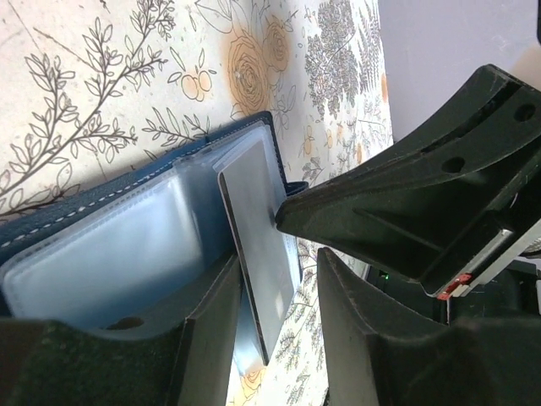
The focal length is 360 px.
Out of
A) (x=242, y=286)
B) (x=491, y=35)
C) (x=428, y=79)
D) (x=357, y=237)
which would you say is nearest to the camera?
(x=242, y=286)

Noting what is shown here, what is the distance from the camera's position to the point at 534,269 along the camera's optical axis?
1.079ft

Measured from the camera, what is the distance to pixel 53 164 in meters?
0.094

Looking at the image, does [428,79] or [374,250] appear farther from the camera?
[428,79]

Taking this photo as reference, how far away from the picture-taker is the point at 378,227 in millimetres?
175

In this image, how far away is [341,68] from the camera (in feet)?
1.035

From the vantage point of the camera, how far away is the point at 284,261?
0.182m

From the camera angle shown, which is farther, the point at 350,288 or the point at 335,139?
the point at 335,139

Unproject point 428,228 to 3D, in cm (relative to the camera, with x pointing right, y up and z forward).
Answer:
(7.6, -1.2, 17.1)

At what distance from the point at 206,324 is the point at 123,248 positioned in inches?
1.64

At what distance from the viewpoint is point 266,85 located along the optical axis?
19.5 cm

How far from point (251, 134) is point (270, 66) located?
0.061 meters

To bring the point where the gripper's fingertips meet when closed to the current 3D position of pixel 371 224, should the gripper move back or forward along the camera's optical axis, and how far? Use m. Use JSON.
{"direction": "forward", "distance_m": 0.025}

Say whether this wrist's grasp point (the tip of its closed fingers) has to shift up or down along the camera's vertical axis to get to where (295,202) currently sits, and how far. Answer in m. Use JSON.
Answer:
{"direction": "up", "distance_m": 0.020}

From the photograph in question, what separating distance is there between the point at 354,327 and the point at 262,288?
3.46 inches

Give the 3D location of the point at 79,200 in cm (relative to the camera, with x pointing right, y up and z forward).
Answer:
(-5.1, 0.1, 10.0)

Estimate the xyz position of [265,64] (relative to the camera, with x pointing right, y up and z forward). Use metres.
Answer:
(-0.002, 0.074, 0.194)

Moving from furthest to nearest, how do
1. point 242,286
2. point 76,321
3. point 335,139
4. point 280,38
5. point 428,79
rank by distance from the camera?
point 428,79, point 335,139, point 280,38, point 242,286, point 76,321

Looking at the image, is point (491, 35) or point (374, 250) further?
point (491, 35)

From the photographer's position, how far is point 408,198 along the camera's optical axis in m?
0.165

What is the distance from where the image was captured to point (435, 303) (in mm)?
357

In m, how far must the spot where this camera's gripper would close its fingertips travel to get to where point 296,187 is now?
0.066

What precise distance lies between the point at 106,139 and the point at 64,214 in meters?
0.025

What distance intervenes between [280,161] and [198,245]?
80 mm

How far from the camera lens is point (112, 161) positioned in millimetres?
110

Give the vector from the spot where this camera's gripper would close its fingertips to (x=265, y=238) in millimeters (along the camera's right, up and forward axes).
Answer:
(-7, 5, 11)

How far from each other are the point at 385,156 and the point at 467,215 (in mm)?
46
